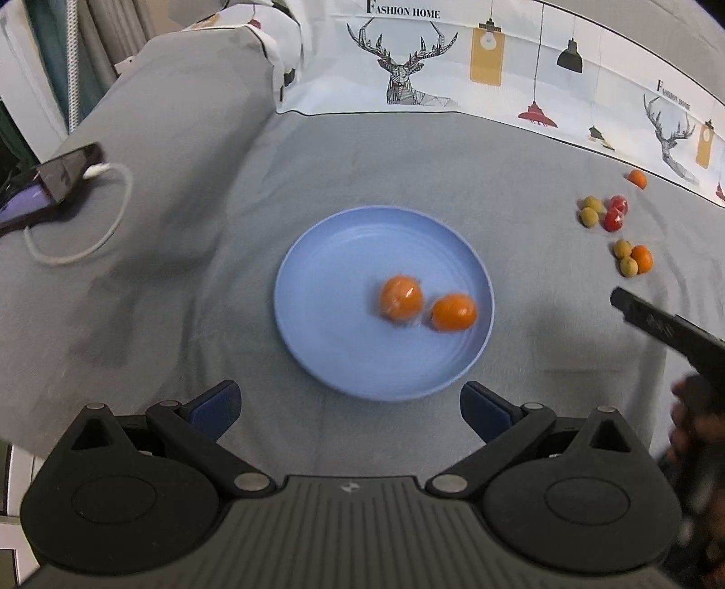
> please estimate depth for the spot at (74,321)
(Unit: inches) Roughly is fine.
6
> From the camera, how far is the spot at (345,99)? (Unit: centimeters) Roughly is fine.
50
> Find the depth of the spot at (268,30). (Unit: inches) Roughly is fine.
15
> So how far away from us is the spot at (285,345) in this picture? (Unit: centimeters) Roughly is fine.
29
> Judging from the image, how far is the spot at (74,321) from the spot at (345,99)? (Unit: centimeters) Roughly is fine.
51
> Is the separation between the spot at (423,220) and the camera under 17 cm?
no
